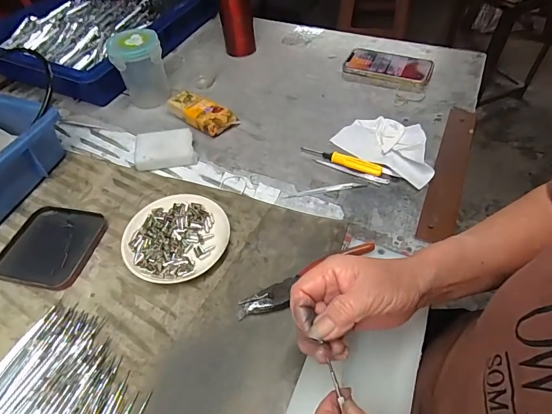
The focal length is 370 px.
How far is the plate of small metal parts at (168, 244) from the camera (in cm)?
43.8
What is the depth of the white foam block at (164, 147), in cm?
53.8
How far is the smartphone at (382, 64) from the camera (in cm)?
66.7
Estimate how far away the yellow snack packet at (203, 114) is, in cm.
58.7
